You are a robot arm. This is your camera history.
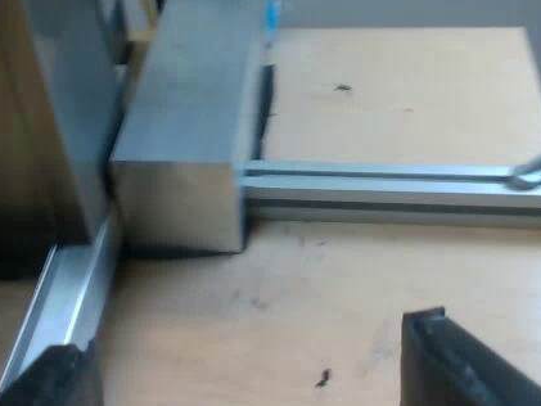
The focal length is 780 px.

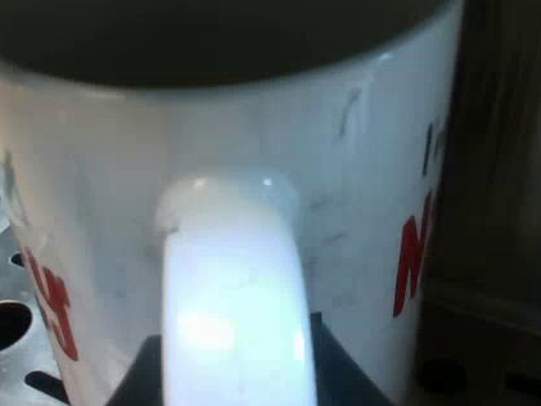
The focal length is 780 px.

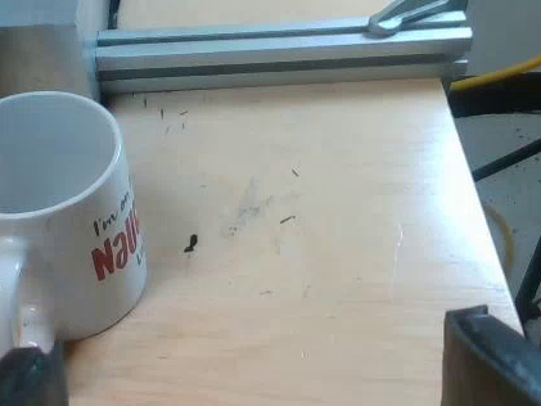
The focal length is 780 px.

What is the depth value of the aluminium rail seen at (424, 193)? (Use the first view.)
20.6 in.
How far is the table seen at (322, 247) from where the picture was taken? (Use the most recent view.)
16.9 in.
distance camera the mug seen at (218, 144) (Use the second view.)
4.1 in.
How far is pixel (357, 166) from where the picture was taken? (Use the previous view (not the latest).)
4.4 in.
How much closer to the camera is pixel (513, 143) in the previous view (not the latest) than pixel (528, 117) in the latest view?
60.4 in.
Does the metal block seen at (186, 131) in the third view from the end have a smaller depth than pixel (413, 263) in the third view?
No.
